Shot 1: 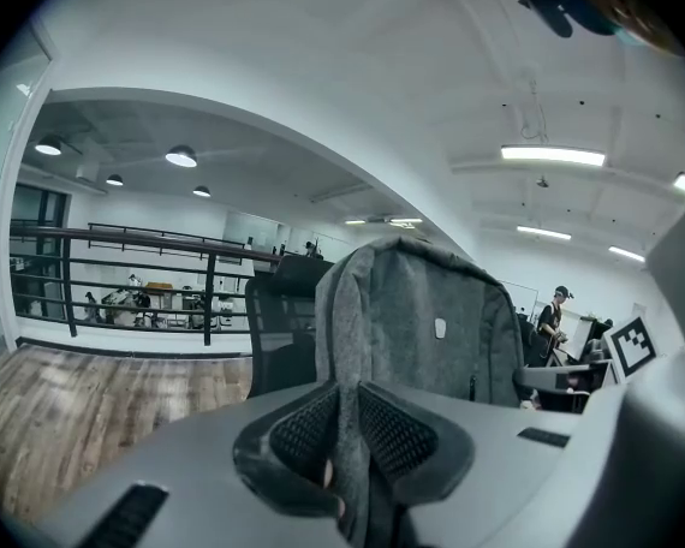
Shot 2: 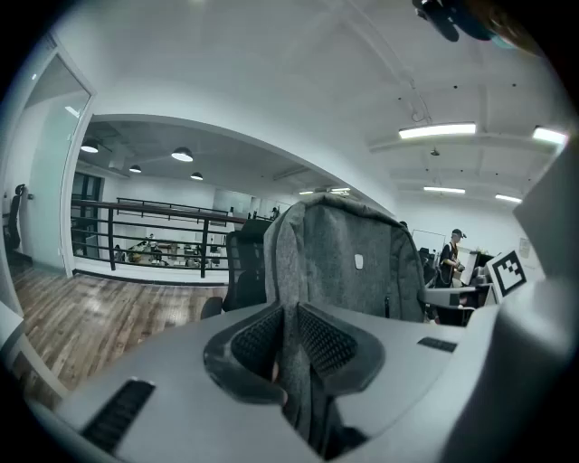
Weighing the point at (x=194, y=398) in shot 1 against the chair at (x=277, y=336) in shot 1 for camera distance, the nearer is the chair at (x=277, y=336) in shot 1.
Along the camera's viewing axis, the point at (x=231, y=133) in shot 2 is 1.51 meters out.
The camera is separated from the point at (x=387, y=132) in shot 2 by 2.11 meters.
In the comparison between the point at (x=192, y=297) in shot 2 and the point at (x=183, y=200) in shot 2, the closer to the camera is the point at (x=192, y=297) in shot 2.
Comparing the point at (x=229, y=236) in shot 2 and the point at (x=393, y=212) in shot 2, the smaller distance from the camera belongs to the point at (x=229, y=236) in shot 2.
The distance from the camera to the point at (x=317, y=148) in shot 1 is 1.61 meters.
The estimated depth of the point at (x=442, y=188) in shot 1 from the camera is 2.91 meters.
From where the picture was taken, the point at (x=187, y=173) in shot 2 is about 4.86 meters away.
